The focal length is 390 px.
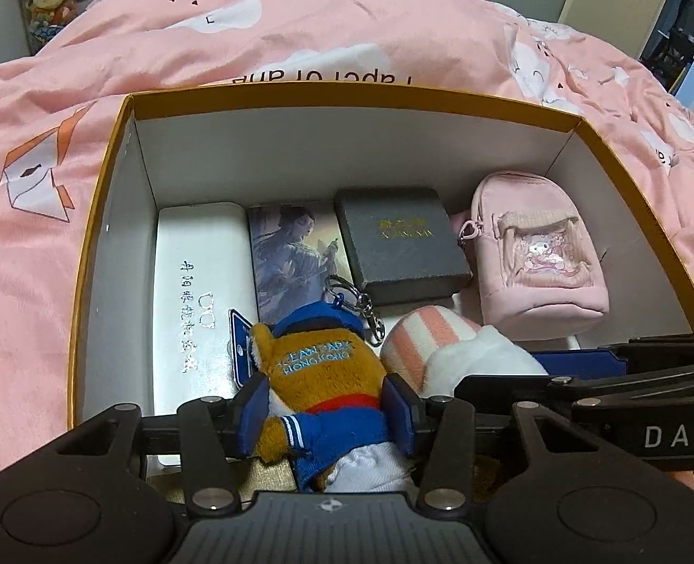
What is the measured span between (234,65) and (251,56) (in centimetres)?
2.1

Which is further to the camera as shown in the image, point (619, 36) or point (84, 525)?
point (619, 36)

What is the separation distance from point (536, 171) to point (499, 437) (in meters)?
0.25

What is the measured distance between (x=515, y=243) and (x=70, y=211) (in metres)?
0.29

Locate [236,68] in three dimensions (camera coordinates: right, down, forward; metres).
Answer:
(-0.106, -0.209, 0.331)

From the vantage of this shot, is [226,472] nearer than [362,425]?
Yes

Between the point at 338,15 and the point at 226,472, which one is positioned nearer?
the point at 226,472

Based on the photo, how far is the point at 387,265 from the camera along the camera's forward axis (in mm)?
229

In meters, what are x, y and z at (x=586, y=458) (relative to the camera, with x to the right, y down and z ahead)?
(0.048, 0.035, 0.062)

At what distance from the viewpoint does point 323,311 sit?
0.607 feet

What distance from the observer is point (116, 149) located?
142 mm

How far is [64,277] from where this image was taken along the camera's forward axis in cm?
18.3

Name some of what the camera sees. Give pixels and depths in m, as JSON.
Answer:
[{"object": "white plush toy", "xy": [477, 360], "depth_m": 0.169}, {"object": "brown plush toy", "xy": [318, 365], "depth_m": 0.153}, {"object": "picture card", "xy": [292, 254], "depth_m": 0.233}, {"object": "orange-rimmed white box", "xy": [355, 90], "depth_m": 0.192}, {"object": "white case", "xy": [197, 280], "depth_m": 0.206}, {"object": "dark grey box", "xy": [403, 243], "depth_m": 0.238}]

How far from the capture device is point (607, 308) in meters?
0.21

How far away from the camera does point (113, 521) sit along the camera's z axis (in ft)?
0.15

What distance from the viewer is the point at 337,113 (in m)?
0.20

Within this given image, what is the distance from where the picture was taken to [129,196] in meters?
0.17

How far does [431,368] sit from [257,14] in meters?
0.45
